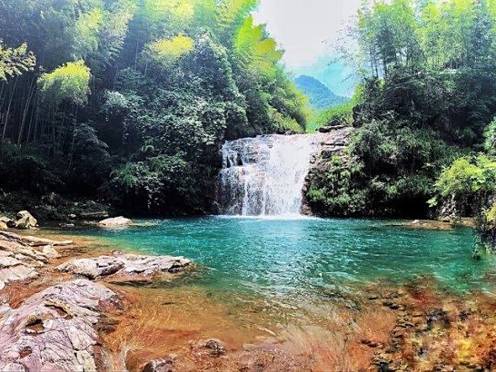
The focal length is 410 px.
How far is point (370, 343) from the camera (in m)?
3.89
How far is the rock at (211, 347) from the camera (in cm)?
371.9
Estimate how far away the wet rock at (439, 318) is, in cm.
443.8
